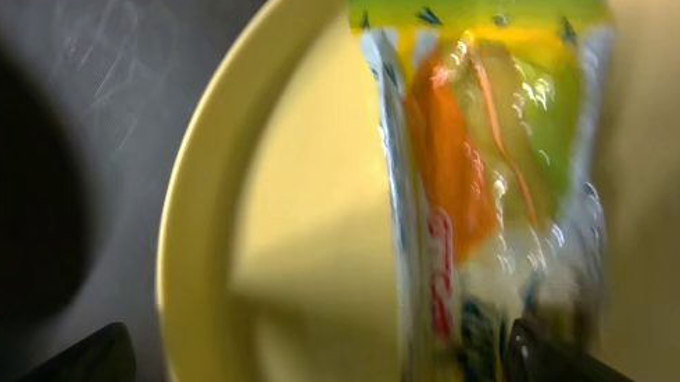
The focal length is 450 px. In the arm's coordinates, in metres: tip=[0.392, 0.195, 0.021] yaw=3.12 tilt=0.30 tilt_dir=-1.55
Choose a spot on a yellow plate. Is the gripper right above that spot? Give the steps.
Yellow plate: at (276, 286)
Where the gripper would land: (311, 310)
Offset right in the picture ≈ -0.009 m
Offset up in the picture ≈ 0.007 m
Picture right, in the arm's axes = (cos(yaw), sin(yaw)) = (cos(3.12), sin(3.12)) = (-1.000, 0.022)
Picture up, in the arm's axes = (-sin(yaw), cos(yaw)) = (-0.022, -1.000)
Move = offset right × picture right + offset up × picture up = -0.009 × (-1.000, 0.022) + 0.007 × (-0.022, -1.000) = (0.009, -0.007) m
New position = tip + move = (0.392, 0.195) + (0.009, -0.007) = (0.401, 0.188) m
Length of the move = √(0.009² + (-0.007)²) = 0.011 m
Lined up (within 0.02 m)? 0.011 < 0.02, so yes
